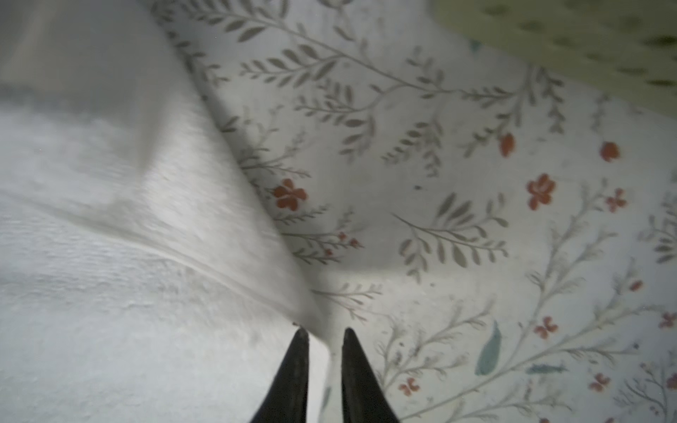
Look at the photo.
| viewer distance to point [283, 40] | 10 cm |
| estimated depth of point [586, 356] | 15 cm |
| front-most of point [397, 316], point [351, 43] | Point [351, 43] |
| camera depth of point [535, 234] | 13 cm |
